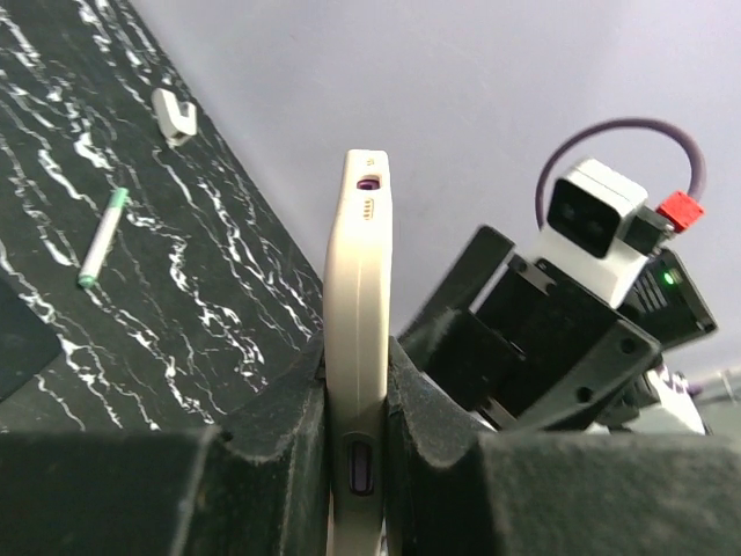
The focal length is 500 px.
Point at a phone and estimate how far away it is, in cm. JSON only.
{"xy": [358, 266], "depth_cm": 9.2}
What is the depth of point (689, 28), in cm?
55.6
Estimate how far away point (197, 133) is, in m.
0.659
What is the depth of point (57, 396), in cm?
37.0
